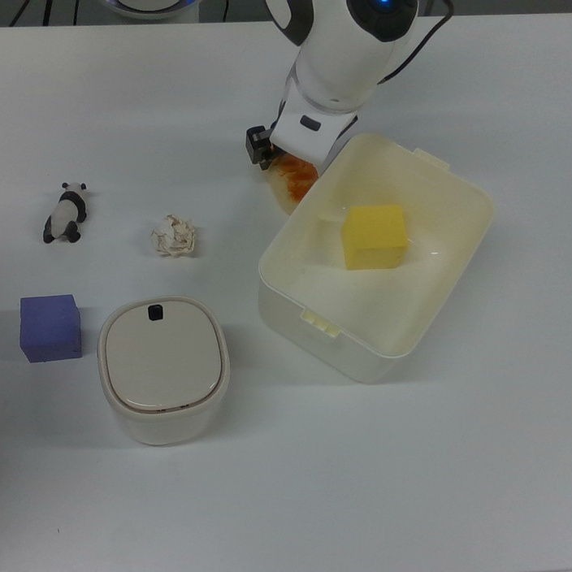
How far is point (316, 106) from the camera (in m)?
0.754
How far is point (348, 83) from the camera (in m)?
0.698
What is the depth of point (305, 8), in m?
0.679
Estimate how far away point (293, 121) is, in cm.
75.9
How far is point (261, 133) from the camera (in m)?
0.868
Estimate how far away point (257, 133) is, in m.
0.868
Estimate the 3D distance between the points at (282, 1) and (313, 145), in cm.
14.6
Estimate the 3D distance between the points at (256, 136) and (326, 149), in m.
0.129
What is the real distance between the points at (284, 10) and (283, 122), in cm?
11.2
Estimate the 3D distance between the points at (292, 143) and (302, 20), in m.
0.125
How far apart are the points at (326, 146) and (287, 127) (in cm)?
4.6
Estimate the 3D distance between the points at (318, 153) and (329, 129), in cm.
2.7
